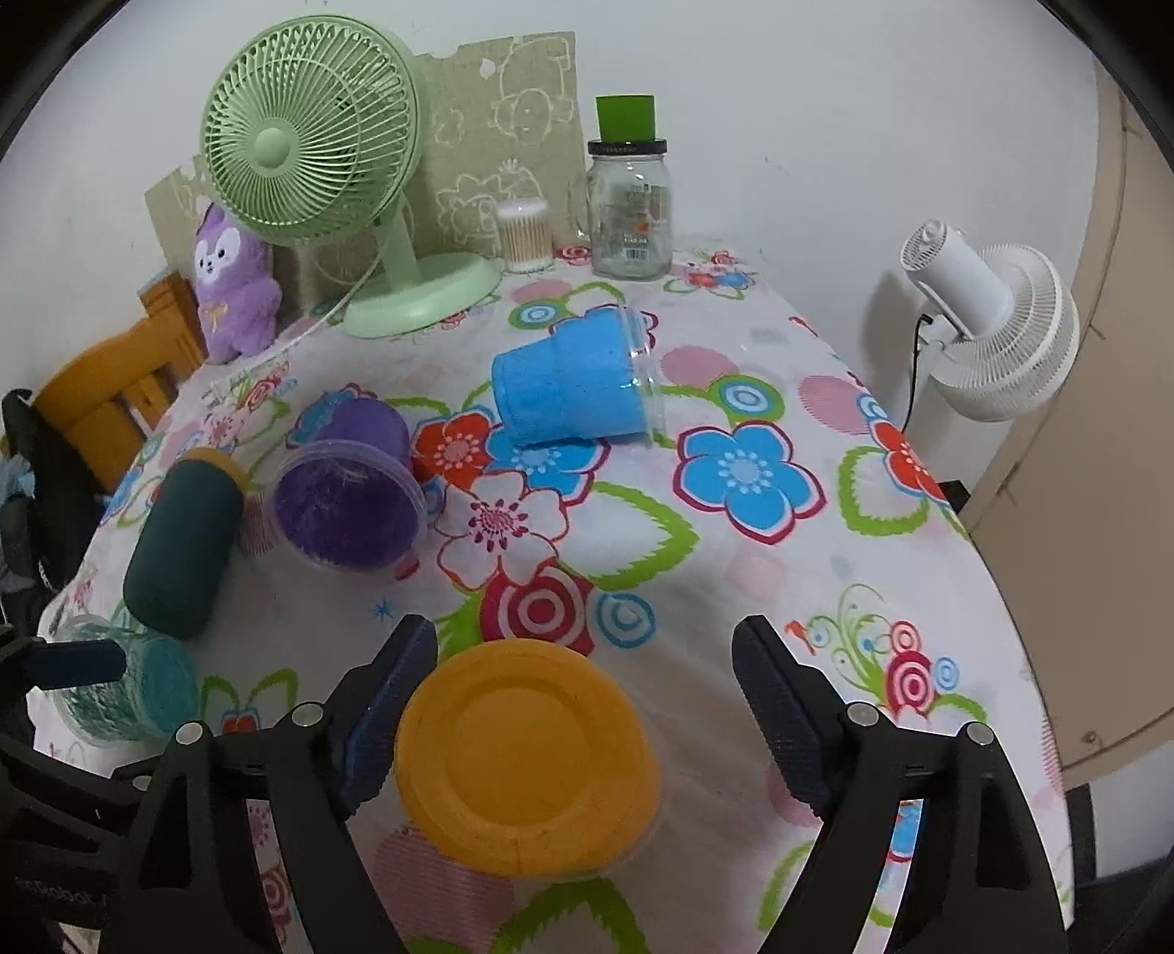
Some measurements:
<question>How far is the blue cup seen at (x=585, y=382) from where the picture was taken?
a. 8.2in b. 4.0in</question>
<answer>a</answer>
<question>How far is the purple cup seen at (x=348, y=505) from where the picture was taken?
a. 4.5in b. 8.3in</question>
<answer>b</answer>
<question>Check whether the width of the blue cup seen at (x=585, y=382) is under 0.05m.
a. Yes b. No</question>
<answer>b</answer>
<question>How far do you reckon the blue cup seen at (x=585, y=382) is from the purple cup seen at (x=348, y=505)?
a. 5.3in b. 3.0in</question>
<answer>a</answer>
